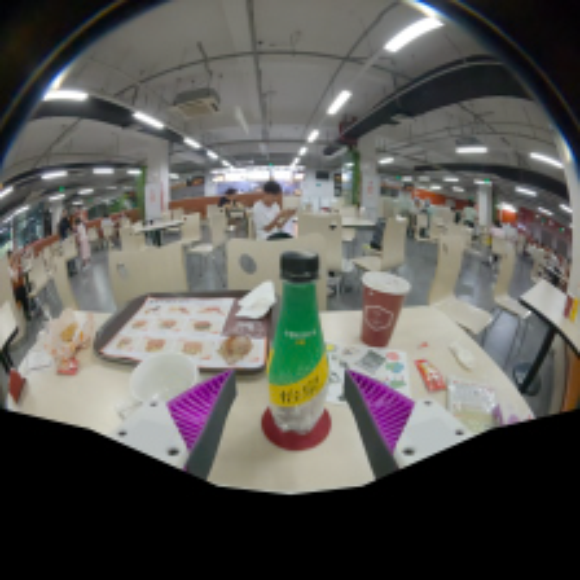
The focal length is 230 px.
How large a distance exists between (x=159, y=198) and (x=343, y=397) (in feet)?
23.512

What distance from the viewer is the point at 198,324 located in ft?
1.468

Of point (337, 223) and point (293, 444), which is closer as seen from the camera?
point (293, 444)

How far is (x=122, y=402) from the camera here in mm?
238

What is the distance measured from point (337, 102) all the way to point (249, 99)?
2.150 meters

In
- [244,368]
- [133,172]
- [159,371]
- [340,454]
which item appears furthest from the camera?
[133,172]

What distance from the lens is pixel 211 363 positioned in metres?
0.347

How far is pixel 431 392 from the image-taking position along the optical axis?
278mm

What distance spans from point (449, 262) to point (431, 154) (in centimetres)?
664.7

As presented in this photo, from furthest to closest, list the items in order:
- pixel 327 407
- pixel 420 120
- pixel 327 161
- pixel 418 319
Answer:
pixel 327 161
pixel 420 120
pixel 418 319
pixel 327 407

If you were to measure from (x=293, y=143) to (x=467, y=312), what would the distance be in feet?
23.397

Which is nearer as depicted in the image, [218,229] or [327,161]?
[218,229]

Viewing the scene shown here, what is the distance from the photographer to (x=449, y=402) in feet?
0.802

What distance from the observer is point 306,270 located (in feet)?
0.443

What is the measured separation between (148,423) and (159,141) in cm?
755.5

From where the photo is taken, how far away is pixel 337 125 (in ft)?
16.593

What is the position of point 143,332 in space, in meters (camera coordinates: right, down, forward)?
(-0.324, 0.097, 0.412)

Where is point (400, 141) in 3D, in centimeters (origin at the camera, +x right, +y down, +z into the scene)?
(314.5, -427.6, 491.2)

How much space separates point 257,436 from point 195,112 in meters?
4.673

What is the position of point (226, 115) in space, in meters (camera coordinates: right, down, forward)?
(-1.572, -4.205, 4.077)

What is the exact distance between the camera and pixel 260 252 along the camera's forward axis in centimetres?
71.3

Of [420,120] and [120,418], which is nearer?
[120,418]

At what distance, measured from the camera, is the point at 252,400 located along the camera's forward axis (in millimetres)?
289
